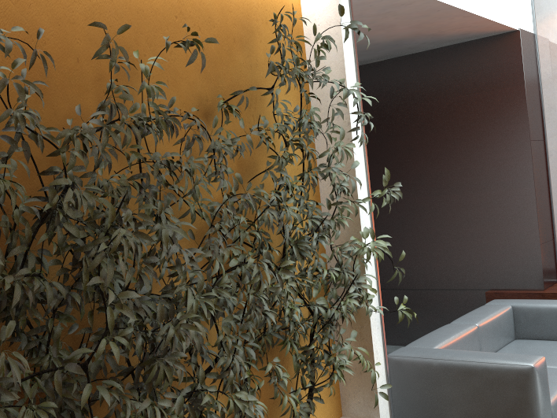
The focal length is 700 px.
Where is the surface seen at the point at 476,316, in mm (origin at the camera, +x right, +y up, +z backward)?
(1492, -809, -5363)

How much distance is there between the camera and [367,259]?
12.0ft

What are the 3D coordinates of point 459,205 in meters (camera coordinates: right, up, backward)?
(1.78, 0.03, -6.96)

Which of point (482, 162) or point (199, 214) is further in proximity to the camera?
point (482, 162)

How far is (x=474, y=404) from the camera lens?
4.13 metres

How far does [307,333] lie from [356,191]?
2.76 ft

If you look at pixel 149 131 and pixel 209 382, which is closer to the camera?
pixel 149 131

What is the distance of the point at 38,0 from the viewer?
2.62 meters

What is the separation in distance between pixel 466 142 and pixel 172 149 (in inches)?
173

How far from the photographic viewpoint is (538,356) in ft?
13.4

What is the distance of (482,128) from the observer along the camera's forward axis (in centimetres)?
676

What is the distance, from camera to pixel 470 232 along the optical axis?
6.91 m

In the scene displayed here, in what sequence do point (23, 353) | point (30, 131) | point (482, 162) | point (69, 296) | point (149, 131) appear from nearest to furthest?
1. point (30, 131)
2. point (69, 296)
3. point (23, 353)
4. point (149, 131)
5. point (482, 162)

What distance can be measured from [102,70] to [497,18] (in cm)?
426

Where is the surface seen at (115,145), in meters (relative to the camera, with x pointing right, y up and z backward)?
(-0.63, 0.25, -2.67)

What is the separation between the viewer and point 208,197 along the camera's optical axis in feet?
10.9

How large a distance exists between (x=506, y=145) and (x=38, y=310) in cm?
528

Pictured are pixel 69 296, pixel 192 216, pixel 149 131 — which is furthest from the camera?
pixel 192 216

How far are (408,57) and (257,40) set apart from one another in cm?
376

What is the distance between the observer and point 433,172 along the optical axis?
23.3ft

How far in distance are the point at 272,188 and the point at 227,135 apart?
60 centimetres

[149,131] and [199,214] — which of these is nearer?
[149,131]

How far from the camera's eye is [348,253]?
3.77m
